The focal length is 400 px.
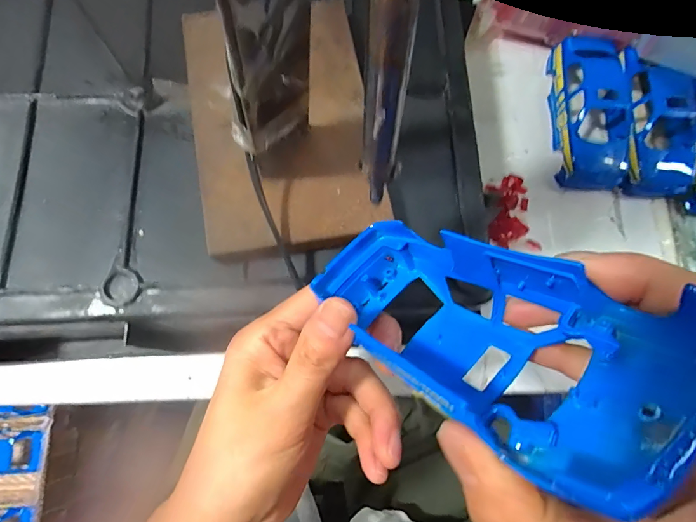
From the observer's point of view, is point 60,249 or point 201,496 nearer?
point 201,496

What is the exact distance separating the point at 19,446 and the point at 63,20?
0.501 meters

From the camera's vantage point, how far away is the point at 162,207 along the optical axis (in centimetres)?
23.1

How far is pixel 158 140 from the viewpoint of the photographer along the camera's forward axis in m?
0.240

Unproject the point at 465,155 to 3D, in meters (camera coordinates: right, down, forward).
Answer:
(0.073, -0.065, 0.244)

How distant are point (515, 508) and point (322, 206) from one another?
16.0 cm

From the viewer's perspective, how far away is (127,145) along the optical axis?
23.7 cm

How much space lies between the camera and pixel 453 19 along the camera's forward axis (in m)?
0.264

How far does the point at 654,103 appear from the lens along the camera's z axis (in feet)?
1.040

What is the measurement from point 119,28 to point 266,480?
0.919ft

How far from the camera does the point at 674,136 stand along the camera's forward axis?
0.344 metres

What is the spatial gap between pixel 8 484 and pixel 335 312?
590mm

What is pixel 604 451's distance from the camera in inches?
3.53

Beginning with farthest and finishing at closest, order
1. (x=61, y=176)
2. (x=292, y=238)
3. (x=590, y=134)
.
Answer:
(x=590, y=134), (x=61, y=176), (x=292, y=238)

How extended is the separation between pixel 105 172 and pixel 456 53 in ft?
0.752

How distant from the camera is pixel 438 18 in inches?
10.38

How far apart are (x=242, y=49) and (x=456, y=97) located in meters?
0.162

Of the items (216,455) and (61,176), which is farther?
(61,176)

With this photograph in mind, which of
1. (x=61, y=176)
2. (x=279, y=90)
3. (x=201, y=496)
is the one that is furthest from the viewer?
(x=61, y=176)

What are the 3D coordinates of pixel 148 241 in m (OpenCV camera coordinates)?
(-0.112, -0.011, 0.224)

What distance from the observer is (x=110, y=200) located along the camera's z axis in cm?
22.7

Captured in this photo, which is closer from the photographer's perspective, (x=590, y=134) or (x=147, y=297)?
(x=147, y=297)

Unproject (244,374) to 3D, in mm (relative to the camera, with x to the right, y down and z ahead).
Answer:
(-44, 48, 168)
